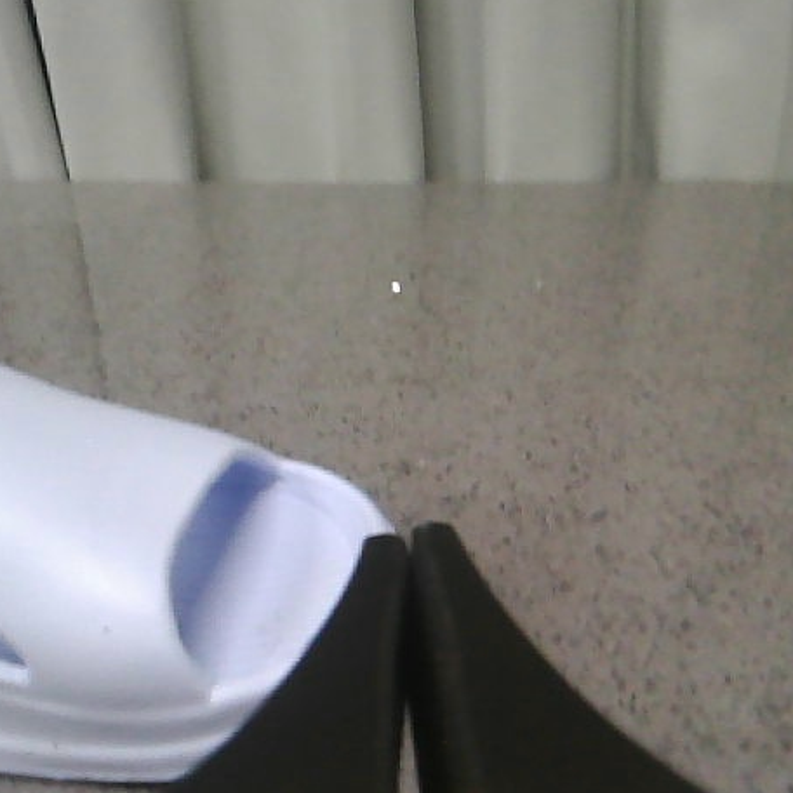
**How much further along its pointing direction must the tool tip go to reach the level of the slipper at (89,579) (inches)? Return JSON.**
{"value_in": 2.1}

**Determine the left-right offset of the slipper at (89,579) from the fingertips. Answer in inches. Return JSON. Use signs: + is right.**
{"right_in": -2.6}

